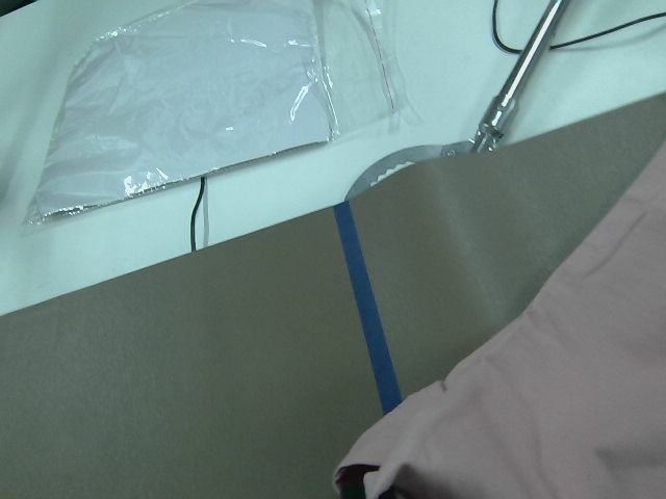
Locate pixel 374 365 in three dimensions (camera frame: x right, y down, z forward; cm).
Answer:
(2.0, 5.5, 23.5)

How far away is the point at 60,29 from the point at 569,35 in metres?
0.701

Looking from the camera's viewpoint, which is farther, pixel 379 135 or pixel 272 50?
pixel 272 50

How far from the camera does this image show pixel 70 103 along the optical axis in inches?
24.05

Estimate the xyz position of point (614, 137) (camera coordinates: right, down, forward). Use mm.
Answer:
(151, -62, 259)

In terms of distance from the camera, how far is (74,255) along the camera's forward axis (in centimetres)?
48.2

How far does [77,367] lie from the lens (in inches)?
11.22

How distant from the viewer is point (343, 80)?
1.634 ft

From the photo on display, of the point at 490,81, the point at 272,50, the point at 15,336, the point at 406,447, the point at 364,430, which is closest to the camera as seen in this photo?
the point at 406,447

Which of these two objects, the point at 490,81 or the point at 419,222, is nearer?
the point at 419,222

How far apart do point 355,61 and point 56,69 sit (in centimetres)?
44.4

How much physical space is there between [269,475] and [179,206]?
31.6cm

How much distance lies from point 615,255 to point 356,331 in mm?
129

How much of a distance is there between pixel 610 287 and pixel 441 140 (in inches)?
9.27

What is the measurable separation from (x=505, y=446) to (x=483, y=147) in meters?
0.258

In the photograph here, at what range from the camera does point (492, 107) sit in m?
0.393

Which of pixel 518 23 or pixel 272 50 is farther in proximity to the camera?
pixel 272 50

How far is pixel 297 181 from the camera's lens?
44.9cm

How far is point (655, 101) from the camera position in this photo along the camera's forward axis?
0.263 metres

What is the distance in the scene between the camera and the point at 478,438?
0.192 meters

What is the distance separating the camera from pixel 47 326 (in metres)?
0.307

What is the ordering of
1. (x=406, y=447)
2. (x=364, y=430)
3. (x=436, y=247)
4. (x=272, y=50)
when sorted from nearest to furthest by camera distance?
(x=406, y=447) → (x=364, y=430) → (x=436, y=247) → (x=272, y=50)

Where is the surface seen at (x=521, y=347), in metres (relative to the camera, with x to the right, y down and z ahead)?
(0.084, 0.043, 0.217)
